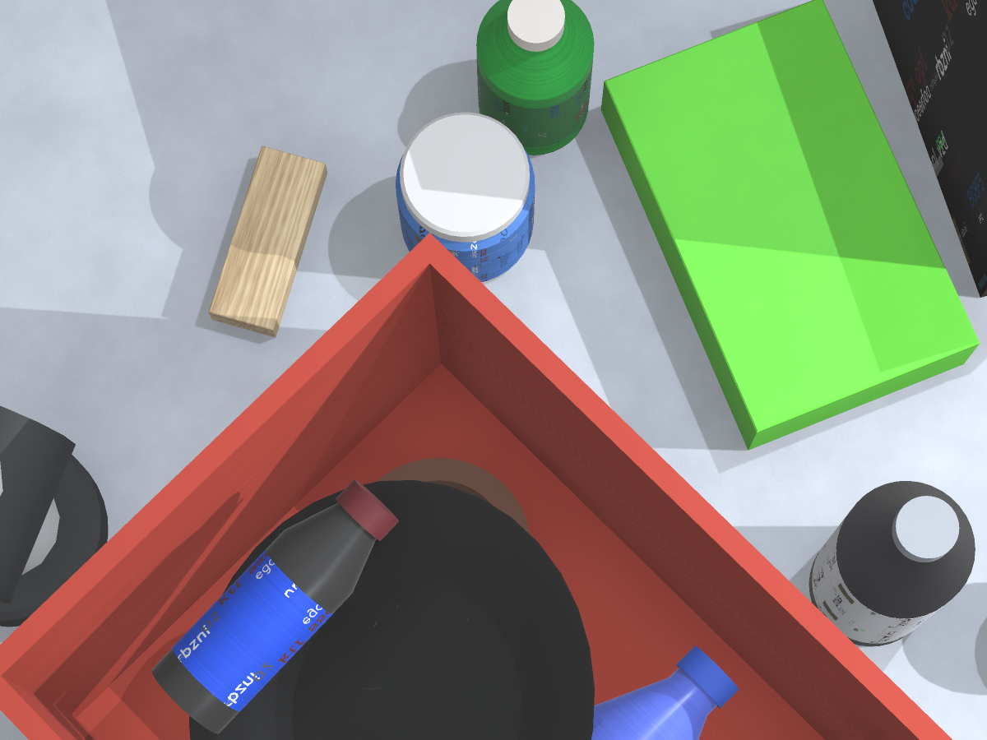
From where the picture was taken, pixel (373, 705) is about 1.28 m away.
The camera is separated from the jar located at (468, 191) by 1.38 m.
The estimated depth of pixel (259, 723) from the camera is 1.30 m.
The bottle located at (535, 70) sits 1.38 m from the camera.
